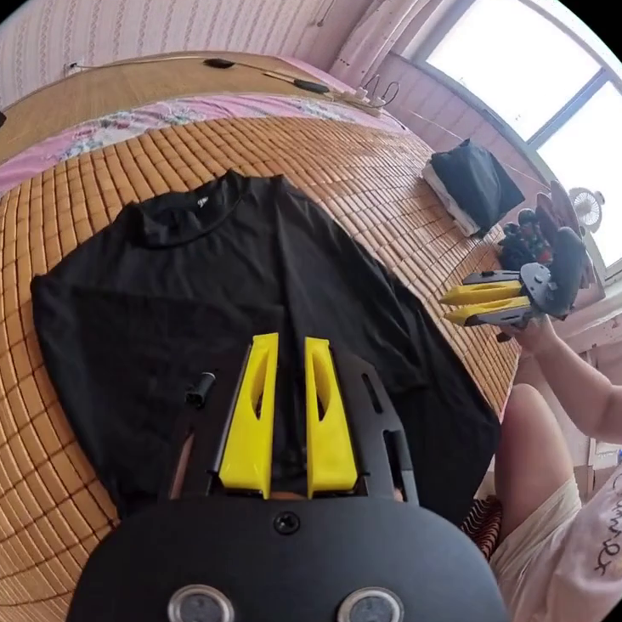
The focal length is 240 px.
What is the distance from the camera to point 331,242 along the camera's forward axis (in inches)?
13.88

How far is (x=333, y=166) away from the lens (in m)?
0.48

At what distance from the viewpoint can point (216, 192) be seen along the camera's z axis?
30.6cm

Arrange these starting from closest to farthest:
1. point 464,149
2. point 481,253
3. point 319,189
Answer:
point 319,189
point 464,149
point 481,253

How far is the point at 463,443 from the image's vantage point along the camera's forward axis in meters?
0.29

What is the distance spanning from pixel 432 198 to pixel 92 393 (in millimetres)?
860

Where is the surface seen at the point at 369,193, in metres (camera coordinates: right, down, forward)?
(0.128, -0.257, 0.484)

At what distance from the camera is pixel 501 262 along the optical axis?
2.264 feet

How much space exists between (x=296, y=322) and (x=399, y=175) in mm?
602

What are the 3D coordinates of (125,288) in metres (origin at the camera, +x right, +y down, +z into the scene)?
(-0.195, -0.029, 0.206)

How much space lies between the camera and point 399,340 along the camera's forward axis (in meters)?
0.33

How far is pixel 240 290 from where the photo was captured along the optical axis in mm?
265

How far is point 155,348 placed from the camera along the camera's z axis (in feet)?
0.65

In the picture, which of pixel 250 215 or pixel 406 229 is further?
pixel 406 229

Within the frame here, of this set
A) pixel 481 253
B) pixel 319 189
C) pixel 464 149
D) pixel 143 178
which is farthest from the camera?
pixel 481 253

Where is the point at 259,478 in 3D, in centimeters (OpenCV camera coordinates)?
(-1.4, 4.6, 5.5)

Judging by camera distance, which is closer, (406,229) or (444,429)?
(444,429)

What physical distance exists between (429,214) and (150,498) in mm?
759

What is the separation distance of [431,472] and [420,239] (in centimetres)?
44.7

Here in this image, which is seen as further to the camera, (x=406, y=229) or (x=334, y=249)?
(x=406, y=229)

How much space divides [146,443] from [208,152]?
0.46 meters

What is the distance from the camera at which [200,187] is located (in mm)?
306

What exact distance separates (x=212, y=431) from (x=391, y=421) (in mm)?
61
